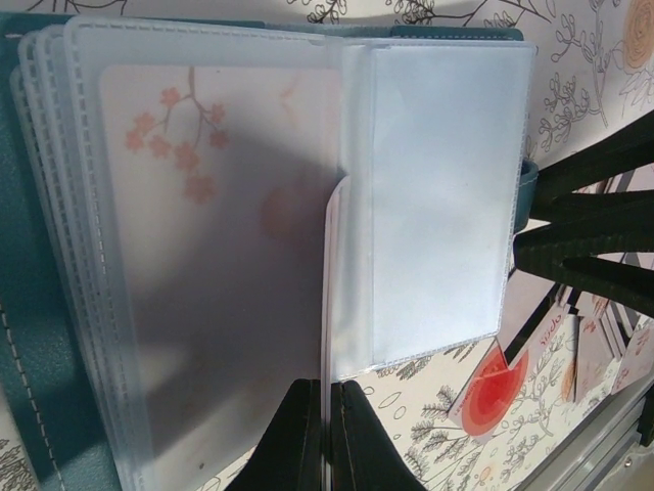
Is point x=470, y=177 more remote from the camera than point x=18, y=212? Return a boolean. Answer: True
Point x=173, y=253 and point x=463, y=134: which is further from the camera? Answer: point x=463, y=134
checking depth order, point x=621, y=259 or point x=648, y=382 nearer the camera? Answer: point x=621, y=259
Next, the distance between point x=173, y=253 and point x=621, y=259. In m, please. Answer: 0.260
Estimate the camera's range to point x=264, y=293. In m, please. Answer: 0.110
